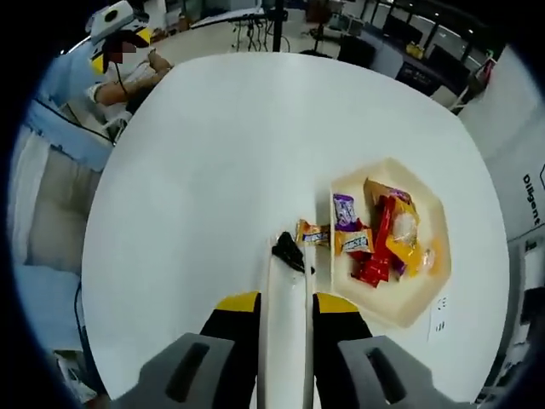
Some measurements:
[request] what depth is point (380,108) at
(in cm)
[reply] 31.2 cm
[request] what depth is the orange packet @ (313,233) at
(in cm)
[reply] 19.5 cm
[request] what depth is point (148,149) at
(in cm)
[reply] 22.5 cm
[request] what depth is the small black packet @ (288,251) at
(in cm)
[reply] 18.6 cm
